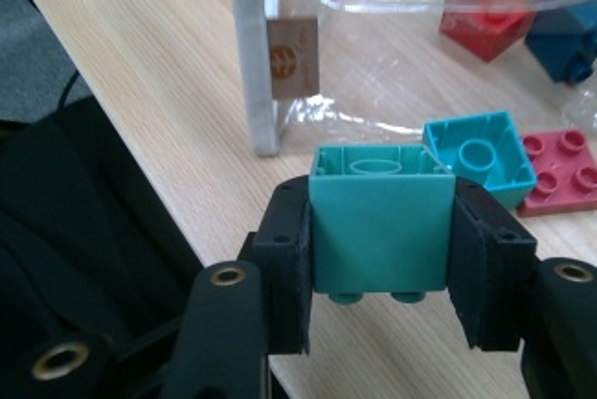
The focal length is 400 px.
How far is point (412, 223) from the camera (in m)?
0.084
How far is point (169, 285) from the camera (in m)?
0.238
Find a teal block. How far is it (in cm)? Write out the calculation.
Pixel: (381, 186)
Edge pixels: (313, 224), (449, 224)
Apparent size = 449 - 313 = 136 px
Physical size ≈ 2.9 cm
Depth = focal length · physical size / apparent size = 400 · 2.9 / 136 = 8.5 cm
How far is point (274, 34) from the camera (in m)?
0.137
